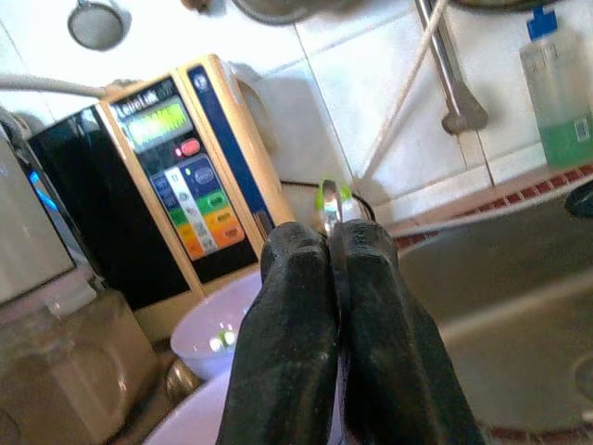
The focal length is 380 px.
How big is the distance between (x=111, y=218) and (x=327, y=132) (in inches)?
12.24

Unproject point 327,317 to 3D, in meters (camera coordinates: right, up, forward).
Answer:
(0.005, -0.016, 0.061)

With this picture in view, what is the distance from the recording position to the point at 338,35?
519 mm

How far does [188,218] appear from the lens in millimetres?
404

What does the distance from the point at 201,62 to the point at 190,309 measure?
10.48 inches

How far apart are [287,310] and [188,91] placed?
0.366 metres

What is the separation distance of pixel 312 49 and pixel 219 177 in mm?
257

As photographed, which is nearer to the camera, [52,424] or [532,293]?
[52,424]

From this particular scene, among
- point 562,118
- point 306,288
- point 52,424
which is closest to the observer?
point 306,288

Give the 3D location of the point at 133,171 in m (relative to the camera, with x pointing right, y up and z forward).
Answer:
(-0.174, 0.053, 0.395)

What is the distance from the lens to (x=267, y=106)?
0.541 metres

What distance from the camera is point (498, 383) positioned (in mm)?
411

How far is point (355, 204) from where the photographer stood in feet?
1.536

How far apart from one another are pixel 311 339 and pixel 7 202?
0.354m

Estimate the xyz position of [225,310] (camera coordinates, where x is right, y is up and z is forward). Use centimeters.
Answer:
(-6.9, -8.5, 35.8)

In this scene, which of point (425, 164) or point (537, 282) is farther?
point (425, 164)

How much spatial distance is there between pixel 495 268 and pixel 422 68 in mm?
291

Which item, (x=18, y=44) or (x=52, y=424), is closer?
(x=52, y=424)

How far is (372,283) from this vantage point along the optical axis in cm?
6.7

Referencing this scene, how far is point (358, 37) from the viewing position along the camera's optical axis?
51.9 centimetres

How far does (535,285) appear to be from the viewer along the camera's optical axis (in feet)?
1.596

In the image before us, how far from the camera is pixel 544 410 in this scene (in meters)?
0.362

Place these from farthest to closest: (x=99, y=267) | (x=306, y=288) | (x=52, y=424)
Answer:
(x=99, y=267), (x=52, y=424), (x=306, y=288)
